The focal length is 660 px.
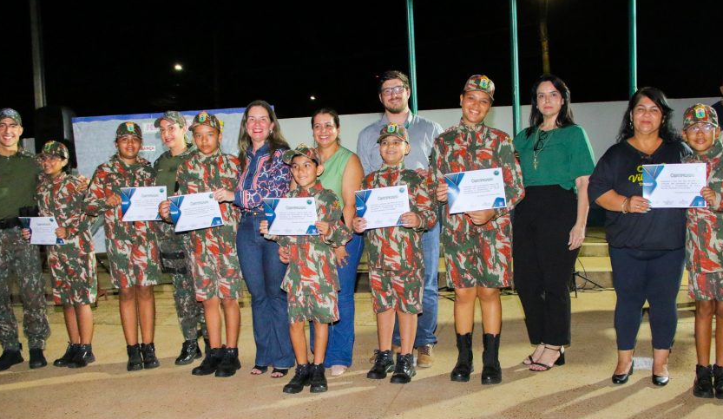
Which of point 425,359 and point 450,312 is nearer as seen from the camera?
point 425,359

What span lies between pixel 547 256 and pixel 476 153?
923mm

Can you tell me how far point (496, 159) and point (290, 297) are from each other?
5.49 ft

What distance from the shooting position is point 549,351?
189 inches

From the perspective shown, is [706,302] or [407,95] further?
[407,95]

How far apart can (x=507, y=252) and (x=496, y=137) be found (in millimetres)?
775

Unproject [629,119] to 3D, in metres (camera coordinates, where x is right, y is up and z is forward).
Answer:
(1.80, 0.60, 4.40)

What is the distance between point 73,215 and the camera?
5.34 metres

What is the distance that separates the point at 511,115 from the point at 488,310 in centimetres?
565

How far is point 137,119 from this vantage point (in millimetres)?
8372

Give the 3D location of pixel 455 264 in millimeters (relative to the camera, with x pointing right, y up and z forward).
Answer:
(637, -372, 4461)

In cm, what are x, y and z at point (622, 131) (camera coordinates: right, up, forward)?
(176, 53, 444)

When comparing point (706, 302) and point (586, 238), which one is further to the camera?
point (586, 238)

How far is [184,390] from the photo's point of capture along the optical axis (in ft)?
15.0

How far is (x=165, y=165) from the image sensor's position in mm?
5192

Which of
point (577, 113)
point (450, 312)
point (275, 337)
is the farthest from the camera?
point (577, 113)

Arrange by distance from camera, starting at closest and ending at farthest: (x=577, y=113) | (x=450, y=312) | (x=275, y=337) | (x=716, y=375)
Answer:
(x=716, y=375) → (x=275, y=337) → (x=450, y=312) → (x=577, y=113)

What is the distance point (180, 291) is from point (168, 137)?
50.2 inches

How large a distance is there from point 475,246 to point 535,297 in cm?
73

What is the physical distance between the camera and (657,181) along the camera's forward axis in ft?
13.3

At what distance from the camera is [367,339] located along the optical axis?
590 centimetres

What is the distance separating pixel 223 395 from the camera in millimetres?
4447

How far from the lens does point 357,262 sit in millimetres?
4869
